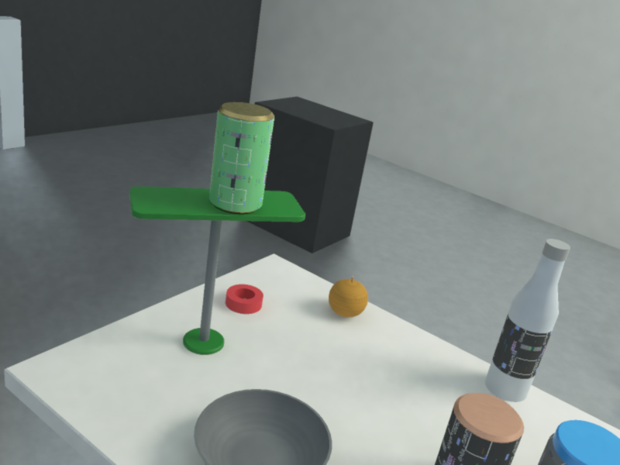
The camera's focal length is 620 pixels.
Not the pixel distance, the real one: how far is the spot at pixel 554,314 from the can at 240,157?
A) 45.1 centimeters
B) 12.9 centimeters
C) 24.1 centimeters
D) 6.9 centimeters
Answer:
A)
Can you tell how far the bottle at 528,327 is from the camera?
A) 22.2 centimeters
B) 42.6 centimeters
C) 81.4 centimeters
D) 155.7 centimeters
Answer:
C)
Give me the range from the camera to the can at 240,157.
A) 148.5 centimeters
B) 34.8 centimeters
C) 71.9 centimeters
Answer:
C)
